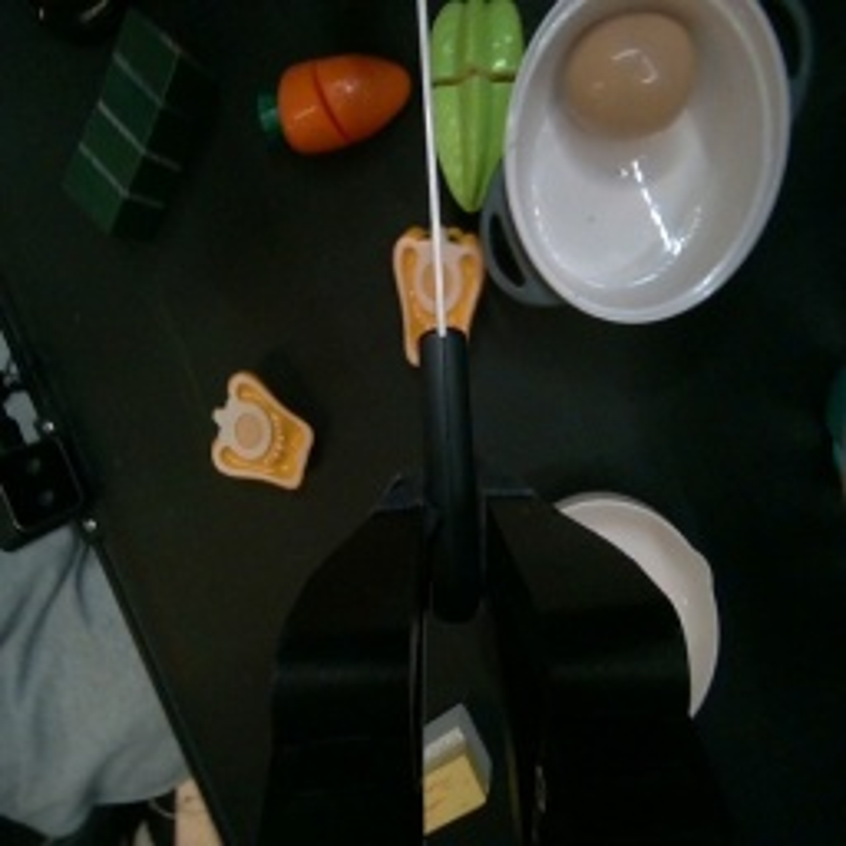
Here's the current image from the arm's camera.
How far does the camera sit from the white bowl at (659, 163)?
That's 271 mm.
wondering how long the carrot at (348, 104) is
around 70 mm
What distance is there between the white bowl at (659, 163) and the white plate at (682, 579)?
About 164 mm apart.
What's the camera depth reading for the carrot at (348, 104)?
I'd estimate 271 mm.
